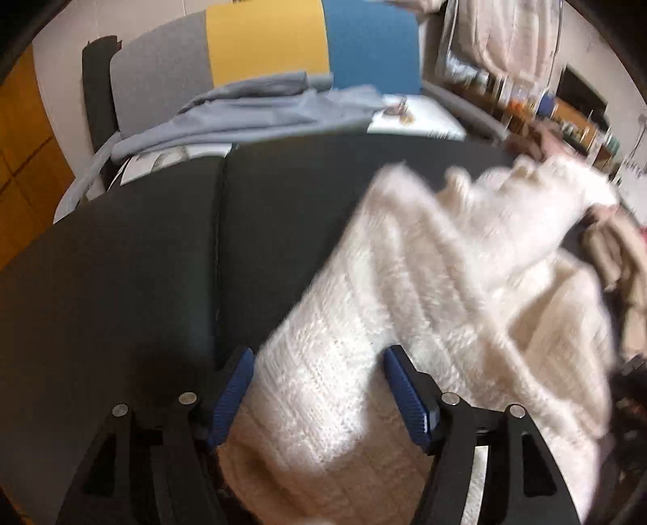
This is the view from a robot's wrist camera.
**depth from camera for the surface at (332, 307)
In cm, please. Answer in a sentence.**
The estimated depth of the surface at (332, 307) from the camera is 12.5 centimetres.

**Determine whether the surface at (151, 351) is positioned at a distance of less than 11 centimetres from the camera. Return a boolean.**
False

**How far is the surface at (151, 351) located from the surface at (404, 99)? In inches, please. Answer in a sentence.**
The distance of the surface at (151, 351) from the surface at (404, 99) is about 36.7 inches.

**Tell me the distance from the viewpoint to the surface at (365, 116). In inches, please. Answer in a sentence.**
In this image, the depth of the surface at (365, 116) is roughly 20.5 inches.

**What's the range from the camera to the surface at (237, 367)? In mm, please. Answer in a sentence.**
The surface at (237, 367) has a depth from the camera of 91 millimetres.

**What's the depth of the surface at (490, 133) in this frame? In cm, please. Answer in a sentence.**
Measured from the camera, the surface at (490, 133) is 51.0 centimetres away.

